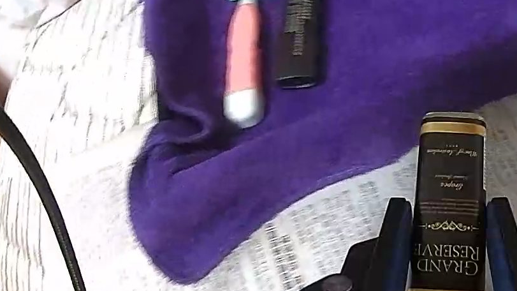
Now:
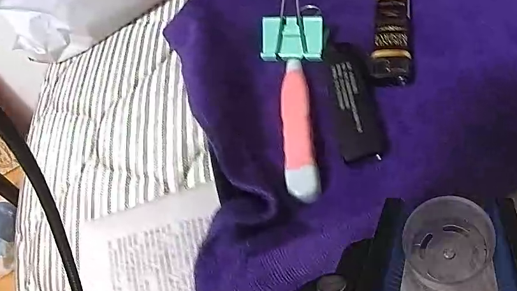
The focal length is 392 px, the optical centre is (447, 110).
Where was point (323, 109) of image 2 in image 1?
[274, 39]
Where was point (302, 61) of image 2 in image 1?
out of view
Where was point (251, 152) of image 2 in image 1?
[198, 81]
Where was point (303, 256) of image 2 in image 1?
[226, 170]
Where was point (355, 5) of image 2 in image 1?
out of view
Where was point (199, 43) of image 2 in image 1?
out of view
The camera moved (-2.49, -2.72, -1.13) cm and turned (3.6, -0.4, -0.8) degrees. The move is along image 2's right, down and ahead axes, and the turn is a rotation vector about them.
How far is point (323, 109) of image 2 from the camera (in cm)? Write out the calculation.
In image 1: (274, 39)
Lens distortion: too large to triangulate
Depth ≈ 21.3 cm
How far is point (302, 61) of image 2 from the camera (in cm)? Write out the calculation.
In image 1: out of view, so can't triangulate
Depth ≈ 23.2 cm
